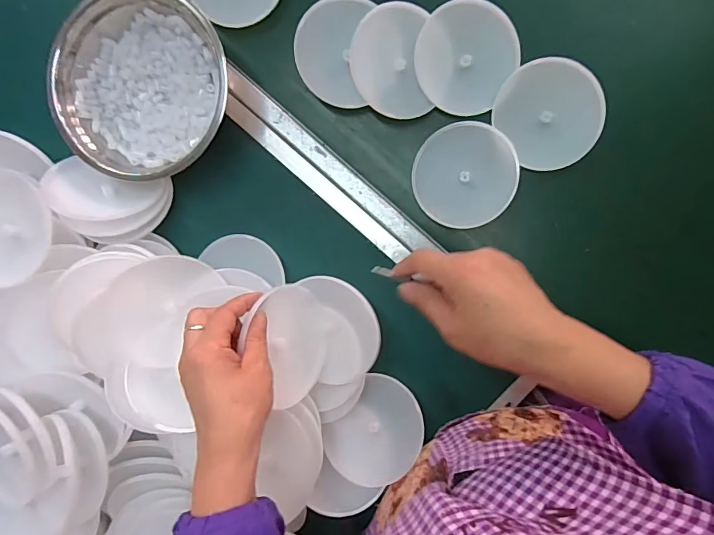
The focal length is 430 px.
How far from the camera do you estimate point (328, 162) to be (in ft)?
1.624

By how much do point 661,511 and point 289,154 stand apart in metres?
0.447

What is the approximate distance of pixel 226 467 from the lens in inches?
12.48

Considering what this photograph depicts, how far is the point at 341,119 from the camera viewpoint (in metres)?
0.495

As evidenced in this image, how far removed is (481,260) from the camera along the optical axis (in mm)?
292

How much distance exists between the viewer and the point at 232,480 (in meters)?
0.316

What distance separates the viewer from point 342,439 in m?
0.483

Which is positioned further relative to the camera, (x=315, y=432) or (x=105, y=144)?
(x=105, y=144)

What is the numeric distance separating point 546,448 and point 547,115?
0.331 m

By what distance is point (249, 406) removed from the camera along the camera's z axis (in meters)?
0.326

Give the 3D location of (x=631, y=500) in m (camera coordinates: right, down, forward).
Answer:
(0.158, 0.134, 0.240)

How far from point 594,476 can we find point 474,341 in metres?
0.113

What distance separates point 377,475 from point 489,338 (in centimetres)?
27.7

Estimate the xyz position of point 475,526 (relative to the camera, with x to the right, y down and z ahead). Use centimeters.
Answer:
(6.8, 14.6, 24.2)

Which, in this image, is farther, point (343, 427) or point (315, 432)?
point (343, 427)

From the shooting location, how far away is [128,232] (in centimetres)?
48.8

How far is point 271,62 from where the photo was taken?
1.643 ft

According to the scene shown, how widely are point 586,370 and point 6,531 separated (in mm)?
587

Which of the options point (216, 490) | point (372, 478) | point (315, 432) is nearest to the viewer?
point (216, 490)

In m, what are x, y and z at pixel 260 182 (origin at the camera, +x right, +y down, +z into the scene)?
(-0.110, -0.098, 0.508)

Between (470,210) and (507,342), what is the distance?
231 millimetres

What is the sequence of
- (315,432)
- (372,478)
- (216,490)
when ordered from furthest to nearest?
(372,478) > (315,432) > (216,490)

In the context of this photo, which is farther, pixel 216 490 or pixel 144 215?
pixel 144 215
